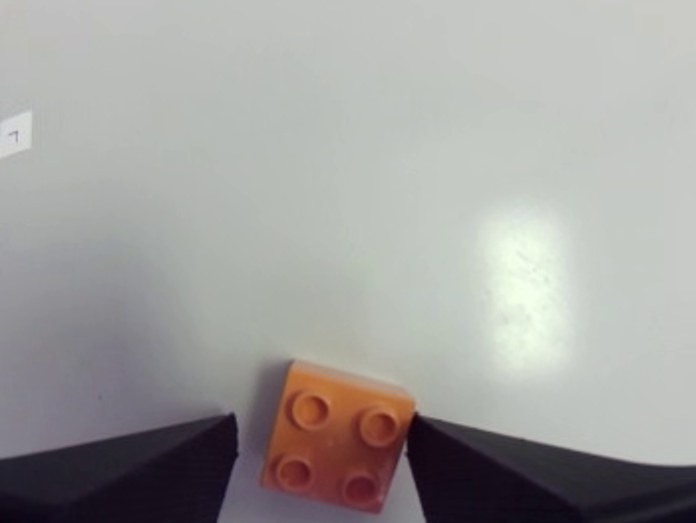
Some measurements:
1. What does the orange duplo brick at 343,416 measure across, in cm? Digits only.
3.2
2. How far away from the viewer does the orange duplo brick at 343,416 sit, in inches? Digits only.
4.1
